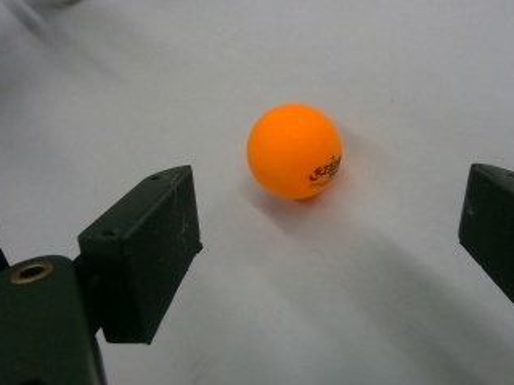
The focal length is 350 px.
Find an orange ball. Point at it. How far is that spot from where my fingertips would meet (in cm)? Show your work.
Where the fingertips would meet: pixel (332, 212), depth ≈ 11.2 cm
Orange ball: pixel (294, 151), depth ≈ 13.0 cm
Ahead = object depth − fingertip depth = 13.0 − 11.2 = 1.8 cm
Right of the fingertips ≈ -1.2 cm
Down from the fingertips ≈ -2.2 cm
Distance = √(ahead² + right² + down²) = √(1.8² + (-1.2)² + (-2.2)²) = 3.1 cm
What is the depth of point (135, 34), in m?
0.269
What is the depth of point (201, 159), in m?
0.184
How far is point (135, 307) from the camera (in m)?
0.069
